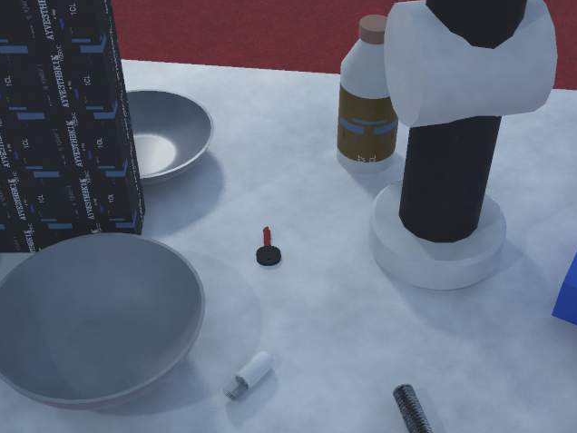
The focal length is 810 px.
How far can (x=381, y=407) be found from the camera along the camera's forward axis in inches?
23.71

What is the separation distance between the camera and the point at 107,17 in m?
0.60

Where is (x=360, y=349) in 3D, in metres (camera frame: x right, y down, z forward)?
(0.058, 0.106, 0.642)

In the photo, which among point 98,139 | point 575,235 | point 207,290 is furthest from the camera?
point 575,235

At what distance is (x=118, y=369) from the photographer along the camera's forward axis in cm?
62.3

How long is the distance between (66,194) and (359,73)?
279 millimetres

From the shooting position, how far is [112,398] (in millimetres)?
547

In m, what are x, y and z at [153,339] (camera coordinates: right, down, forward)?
(-0.107, 0.098, 0.643)

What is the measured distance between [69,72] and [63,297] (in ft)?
0.61

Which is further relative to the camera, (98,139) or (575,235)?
(575,235)

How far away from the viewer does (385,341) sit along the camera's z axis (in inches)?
25.48

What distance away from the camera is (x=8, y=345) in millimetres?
611

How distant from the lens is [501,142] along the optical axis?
33.01 inches

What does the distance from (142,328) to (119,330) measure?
0.02 m

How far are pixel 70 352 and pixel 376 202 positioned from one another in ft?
0.95

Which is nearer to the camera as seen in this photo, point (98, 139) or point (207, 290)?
point (98, 139)

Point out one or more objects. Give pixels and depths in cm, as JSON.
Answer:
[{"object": "plug", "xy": [249, 376], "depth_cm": 60.7}, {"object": "bowl", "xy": [93, 320], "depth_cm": 65.8}, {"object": "bottle", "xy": [366, 103], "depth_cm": 74.3}]

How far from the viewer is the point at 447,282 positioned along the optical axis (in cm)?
67.7
